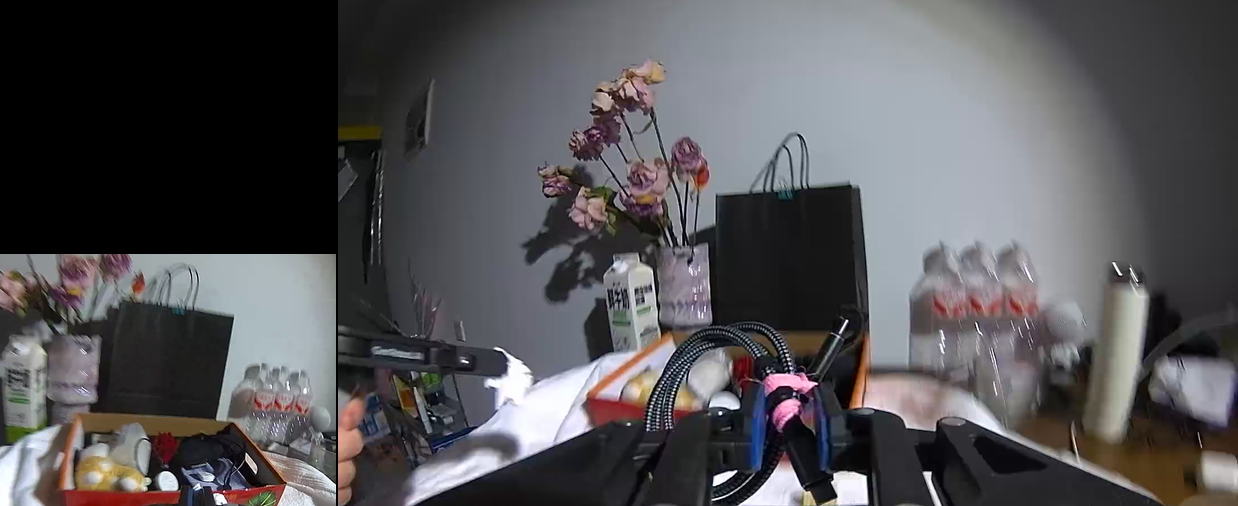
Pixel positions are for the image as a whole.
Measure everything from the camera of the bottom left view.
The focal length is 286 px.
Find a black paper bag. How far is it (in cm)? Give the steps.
Position in the image: (169, 361)
Edge pixels: (101, 355), (225, 368)
Size in pixels = √((225 − 101)² + (368 − 355)²) = 125 px
Physical size ≈ 27.6 cm
Depth = focal length × physical size / size in pixels = 286 × 27.6 / 125 = 63.1 cm
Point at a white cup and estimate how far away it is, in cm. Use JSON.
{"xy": [132, 448], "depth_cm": 43.9}
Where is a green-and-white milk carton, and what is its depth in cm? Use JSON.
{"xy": [25, 393], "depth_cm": 49.7}
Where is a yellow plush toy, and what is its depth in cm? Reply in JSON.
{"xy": [108, 472], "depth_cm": 38.5}
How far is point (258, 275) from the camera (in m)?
0.666
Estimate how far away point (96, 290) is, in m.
0.479
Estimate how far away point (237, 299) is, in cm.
68.1
